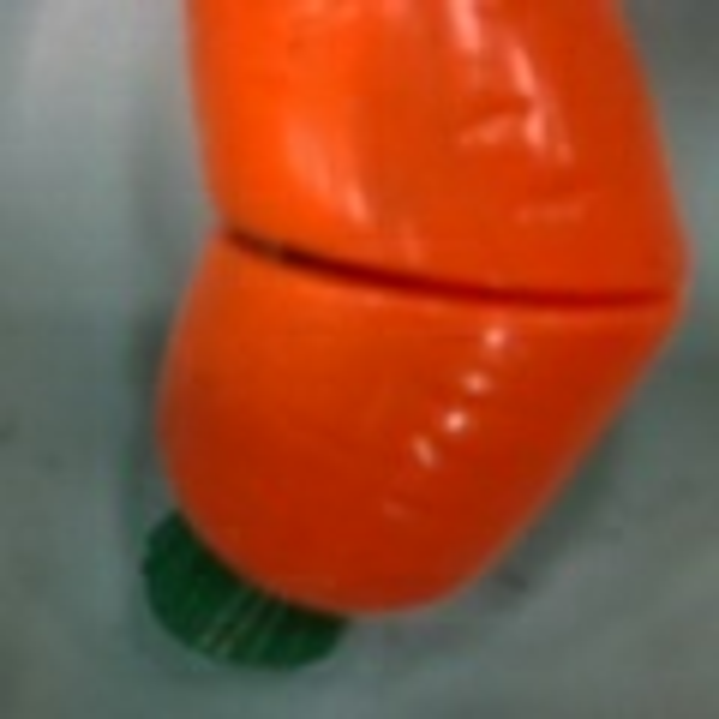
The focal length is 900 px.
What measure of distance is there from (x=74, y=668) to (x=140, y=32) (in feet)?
0.20

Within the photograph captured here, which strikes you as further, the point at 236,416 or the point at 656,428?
the point at 656,428

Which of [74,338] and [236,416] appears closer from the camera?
[236,416]

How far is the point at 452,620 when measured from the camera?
9.7cm

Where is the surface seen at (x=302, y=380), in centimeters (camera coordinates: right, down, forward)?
(-0.4, 0.0, 4.6)

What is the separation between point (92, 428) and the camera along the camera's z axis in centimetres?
9.1

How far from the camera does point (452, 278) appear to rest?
0.06 meters

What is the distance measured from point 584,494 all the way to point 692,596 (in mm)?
15

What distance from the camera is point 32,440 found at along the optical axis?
0.09 meters

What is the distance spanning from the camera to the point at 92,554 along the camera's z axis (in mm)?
91

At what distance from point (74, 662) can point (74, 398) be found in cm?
2.6

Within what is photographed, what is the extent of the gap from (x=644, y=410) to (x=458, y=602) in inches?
1.11

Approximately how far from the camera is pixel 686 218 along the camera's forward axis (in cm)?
9.3

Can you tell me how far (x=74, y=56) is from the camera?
8.8 cm

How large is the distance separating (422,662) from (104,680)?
0.105 feet

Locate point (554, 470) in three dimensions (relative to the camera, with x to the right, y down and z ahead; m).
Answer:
(0.012, 0.006, 0.063)

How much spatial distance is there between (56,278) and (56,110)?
1.6 cm

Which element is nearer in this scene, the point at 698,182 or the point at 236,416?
the point at 236,416

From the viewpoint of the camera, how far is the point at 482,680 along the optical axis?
0.10 m

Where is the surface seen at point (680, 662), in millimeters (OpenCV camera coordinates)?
(29, 27, 92)

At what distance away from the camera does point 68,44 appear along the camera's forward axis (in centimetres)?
8.8
